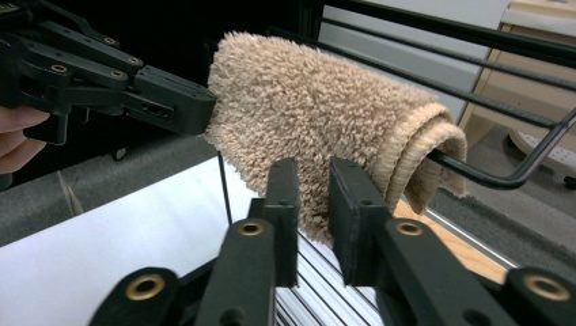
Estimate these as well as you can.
Input: I want to know how far pixel <391, 162> is from the camera.
Output: 0.11 meters
Input: Estimate the distance from the camera to pixel <117, 57>.
Output: 0.15 meters
Input: Guess how far pixel <152, 264> is from the lens.
Output: 0.36 meters
Input: What's the camera's distance to pixel <538, 226>?
Output: 1.18 meters
Input: Checking: how far is pixel <129, 212> from my camera right now?
Output: 0.42 meters
Input: How far is pixel <257, 48> from where the picture was taken?
Output: 0.15 meters
Input: I need the actual distance from pixel <538, 226> to pixel <391, 162>, not the on-screen one.
Output: 1.47 meters
Input: Compute the depth of pixel <117, 103> in camera coordinates.
Output: 0.14 meters
